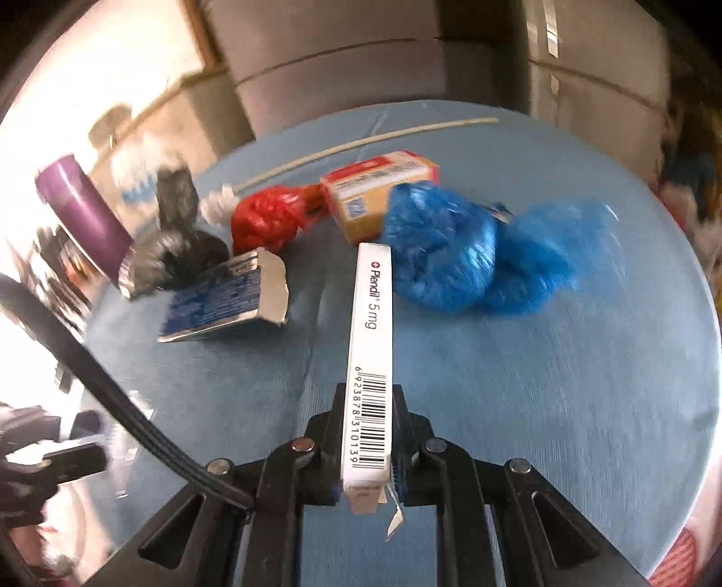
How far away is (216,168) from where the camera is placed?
1.399 feet

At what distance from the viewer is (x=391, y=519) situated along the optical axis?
9.0 cm

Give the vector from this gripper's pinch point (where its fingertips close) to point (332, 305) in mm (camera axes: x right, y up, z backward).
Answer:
(-20, 43, -31)

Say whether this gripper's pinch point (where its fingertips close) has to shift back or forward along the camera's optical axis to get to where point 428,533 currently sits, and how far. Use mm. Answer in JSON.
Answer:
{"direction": "back", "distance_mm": 45}

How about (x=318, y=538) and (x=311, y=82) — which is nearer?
(x=318, y=538)

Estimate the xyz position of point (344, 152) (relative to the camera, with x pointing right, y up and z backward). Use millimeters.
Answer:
(-26, 207, -304)

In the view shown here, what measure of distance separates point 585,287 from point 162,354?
29.7cm

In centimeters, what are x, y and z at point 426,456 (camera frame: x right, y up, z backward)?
(1.7, -3.8, -6.8)

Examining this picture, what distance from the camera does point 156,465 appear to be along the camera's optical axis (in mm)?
117

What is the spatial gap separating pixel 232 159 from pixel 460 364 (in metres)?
0.54

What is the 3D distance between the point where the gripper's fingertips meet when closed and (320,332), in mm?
44

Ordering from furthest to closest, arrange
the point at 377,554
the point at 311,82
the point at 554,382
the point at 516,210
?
1. the point at 311,82
2. the point at 516,210
3. the point at 554,382
4. the point at 377,554

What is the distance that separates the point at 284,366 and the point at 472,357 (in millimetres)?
96

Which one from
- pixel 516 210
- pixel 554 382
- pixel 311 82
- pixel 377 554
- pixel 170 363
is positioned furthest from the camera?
pixel 311 82

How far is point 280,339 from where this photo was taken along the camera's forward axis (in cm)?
15.3

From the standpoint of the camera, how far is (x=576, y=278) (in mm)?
138

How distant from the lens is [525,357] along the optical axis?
118 millimetres

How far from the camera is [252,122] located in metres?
0.62

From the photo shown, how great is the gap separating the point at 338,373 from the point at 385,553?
0.09 meters

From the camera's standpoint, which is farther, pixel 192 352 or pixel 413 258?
pixel 192 352

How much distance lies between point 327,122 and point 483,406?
0.54 meters

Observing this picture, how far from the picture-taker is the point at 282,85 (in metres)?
0.52

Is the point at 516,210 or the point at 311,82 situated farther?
the point at 311,82

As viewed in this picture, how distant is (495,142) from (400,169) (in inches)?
8.17

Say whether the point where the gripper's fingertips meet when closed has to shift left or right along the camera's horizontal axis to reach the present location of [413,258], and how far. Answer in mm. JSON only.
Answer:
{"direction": "right", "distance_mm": 21}

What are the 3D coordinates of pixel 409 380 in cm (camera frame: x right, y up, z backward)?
(2.1, -2.9, -12.6)

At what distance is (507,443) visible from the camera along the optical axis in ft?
0.32
